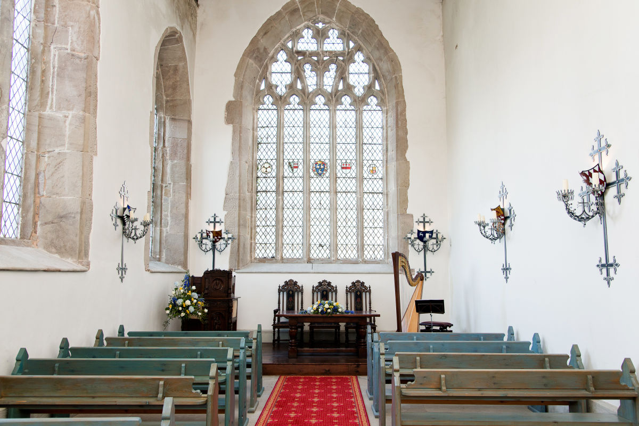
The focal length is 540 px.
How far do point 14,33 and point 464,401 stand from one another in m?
5.21

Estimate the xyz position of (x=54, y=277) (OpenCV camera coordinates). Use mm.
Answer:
(-2341, 566, 4770)

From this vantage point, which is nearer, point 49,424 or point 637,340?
point 49,424

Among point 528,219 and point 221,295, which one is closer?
point 528,219

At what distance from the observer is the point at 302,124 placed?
34.4ft

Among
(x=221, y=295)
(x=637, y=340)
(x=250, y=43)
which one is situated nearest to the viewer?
(x=637, y=340)

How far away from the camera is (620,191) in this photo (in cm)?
411

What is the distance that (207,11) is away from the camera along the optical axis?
10.2 metres

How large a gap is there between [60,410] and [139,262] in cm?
373

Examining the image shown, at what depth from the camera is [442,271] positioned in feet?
31.4

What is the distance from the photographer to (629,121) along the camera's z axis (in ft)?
13.1

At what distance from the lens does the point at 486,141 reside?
741cm

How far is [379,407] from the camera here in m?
4.50

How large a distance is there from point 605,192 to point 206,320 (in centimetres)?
575

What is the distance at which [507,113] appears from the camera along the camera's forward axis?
6.55 m

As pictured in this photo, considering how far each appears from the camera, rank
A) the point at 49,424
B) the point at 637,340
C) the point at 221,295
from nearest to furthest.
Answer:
the point at 49,424 < the point at 637,340 < the point at 221,295

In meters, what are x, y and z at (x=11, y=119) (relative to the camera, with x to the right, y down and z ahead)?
(-2.93, -0.89, 5.14)

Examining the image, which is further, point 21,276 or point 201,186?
point 201,186

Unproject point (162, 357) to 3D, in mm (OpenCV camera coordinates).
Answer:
(-1340, 1226, 4605)

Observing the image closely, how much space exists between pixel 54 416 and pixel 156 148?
222 inches

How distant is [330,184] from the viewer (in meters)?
10.3

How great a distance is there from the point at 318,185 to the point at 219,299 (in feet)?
10.2

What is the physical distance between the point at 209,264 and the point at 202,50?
3.96 metres
